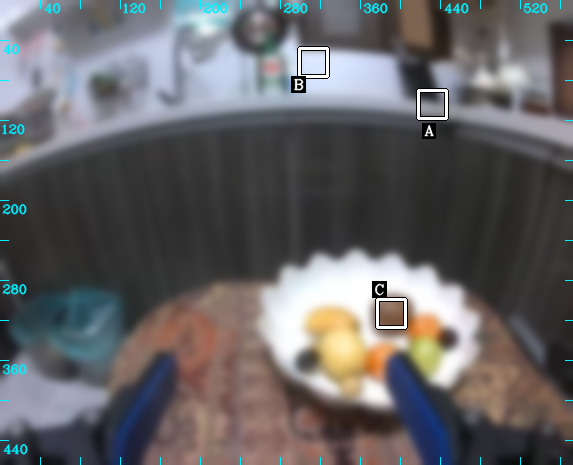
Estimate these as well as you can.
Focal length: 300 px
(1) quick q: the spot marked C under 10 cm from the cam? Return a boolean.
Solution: false
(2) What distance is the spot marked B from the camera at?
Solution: ~112.7 cm
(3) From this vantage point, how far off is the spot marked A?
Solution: ~67.6 cm
